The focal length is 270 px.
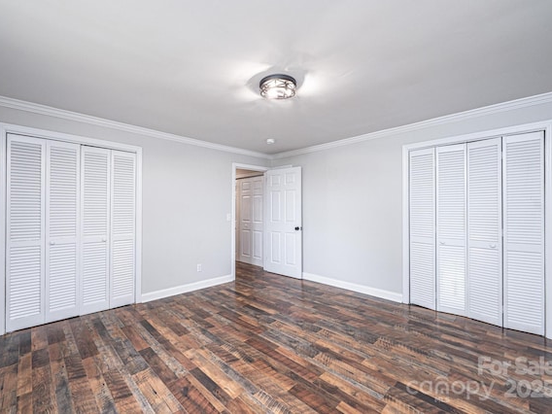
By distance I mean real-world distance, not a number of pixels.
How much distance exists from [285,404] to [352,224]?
3012 mm

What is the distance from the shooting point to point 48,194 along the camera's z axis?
299 centimetres

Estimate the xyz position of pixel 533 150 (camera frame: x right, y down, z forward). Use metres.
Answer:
(2.71, -0.60, 2.94)

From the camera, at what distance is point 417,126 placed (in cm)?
368

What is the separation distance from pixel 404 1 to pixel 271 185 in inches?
162

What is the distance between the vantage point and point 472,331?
2964 mm

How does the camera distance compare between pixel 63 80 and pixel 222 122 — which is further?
pixel 222 122

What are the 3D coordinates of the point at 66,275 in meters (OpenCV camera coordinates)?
(-2.51, 0.82, 3.13)

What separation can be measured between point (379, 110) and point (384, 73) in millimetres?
912

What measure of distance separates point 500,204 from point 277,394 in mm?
3106

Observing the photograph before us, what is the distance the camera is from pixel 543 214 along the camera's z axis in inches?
113

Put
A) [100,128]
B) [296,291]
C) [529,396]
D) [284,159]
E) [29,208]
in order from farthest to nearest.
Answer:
[284,159], [296,291], [100,128], [29,208], [529,396]

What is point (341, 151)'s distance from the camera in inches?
178

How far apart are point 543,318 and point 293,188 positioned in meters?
3.64

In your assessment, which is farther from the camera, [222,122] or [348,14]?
[222,122]

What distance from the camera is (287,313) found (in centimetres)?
339

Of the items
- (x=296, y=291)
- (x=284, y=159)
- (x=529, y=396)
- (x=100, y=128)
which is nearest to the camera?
(x=529, y=396)

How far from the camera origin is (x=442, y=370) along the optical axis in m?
2.23

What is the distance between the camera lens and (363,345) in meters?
2.60

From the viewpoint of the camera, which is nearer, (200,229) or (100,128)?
(100,128)

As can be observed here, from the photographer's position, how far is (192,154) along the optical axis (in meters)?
4.36

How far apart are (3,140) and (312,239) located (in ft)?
14.3

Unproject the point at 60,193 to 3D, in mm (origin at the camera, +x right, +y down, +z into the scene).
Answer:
(-2543, -156, 3080)
